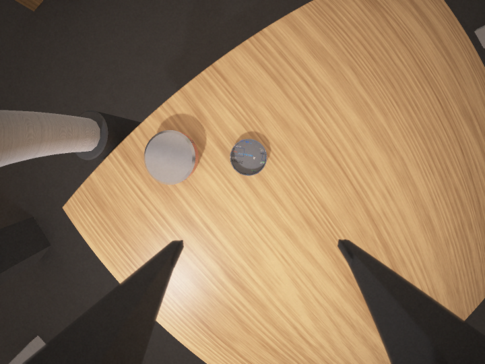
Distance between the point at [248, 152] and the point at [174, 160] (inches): 4.6
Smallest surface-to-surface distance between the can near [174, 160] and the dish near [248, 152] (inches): 2.0
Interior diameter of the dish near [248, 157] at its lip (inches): 2.2
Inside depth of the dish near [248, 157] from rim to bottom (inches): 0.4
